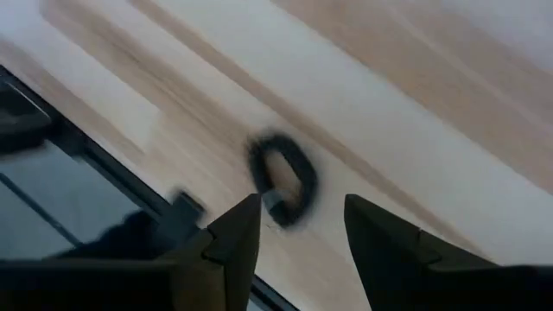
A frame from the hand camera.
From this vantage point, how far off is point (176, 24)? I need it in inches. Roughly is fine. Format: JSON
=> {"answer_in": 6}
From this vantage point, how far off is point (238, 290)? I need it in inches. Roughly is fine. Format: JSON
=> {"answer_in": 3}
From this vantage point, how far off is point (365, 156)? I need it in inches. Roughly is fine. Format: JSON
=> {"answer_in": 6}
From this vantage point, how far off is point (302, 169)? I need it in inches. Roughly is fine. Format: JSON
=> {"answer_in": 6}
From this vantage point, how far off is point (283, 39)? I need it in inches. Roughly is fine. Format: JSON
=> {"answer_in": 6}
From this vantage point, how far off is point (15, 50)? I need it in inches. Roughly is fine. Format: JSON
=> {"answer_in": 8}
